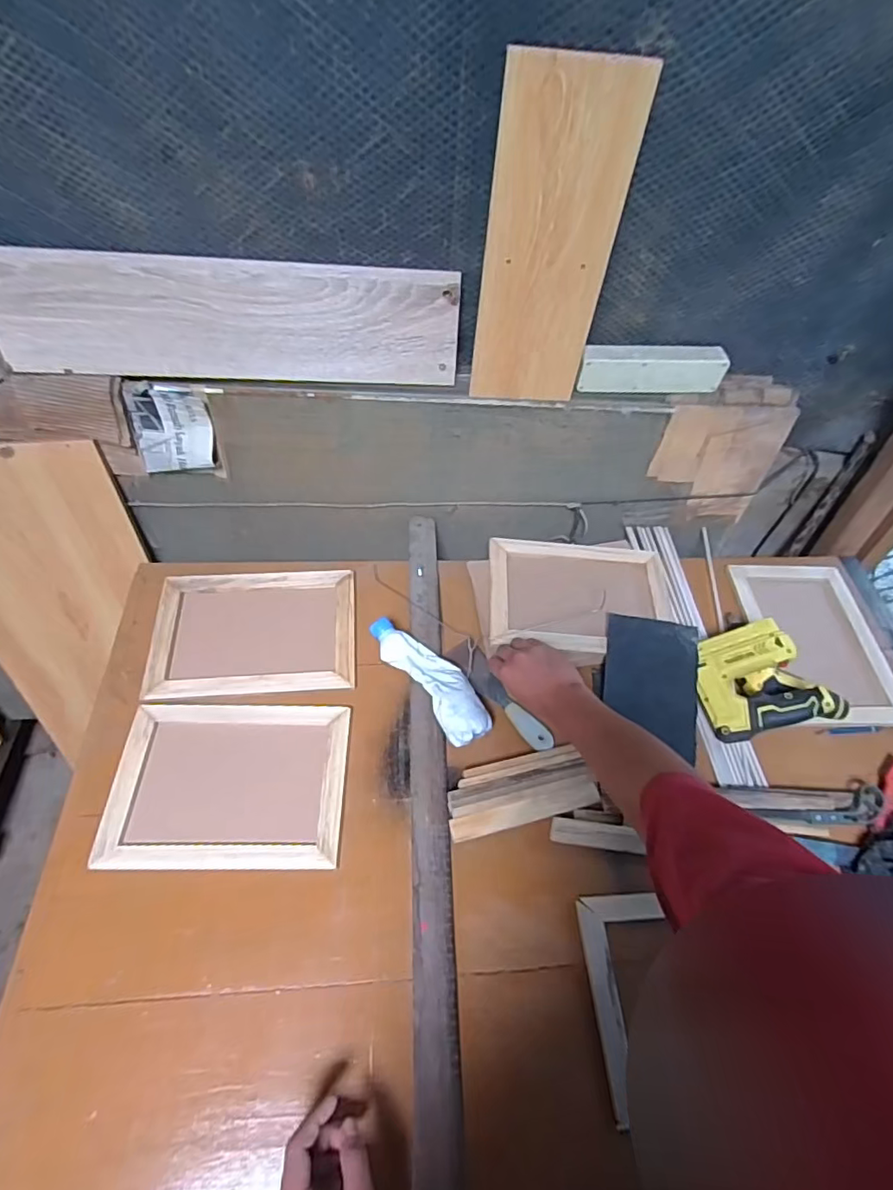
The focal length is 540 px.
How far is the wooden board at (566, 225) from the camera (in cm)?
67.6
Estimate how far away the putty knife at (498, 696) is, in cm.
79.0
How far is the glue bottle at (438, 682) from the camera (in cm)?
78.0
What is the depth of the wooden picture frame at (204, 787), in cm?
70.0
